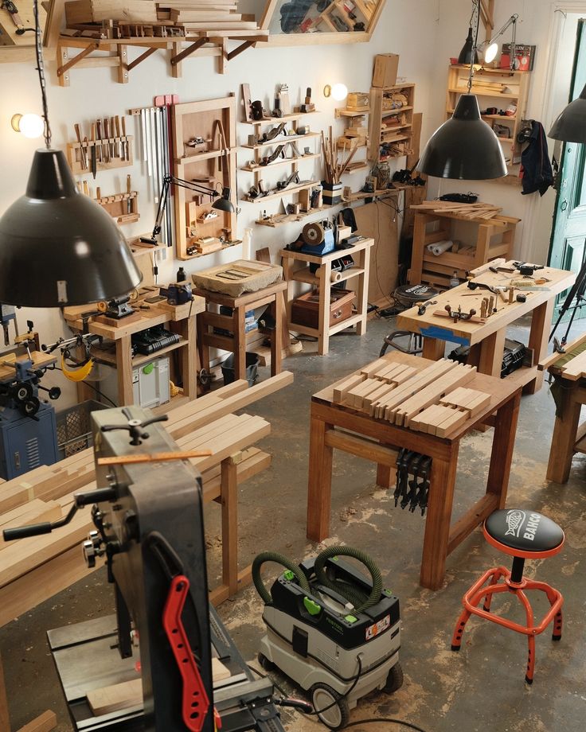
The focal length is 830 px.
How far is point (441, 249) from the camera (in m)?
9.055
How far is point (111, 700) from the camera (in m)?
2.295
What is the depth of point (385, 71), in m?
8.227
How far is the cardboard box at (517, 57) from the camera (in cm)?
832.8
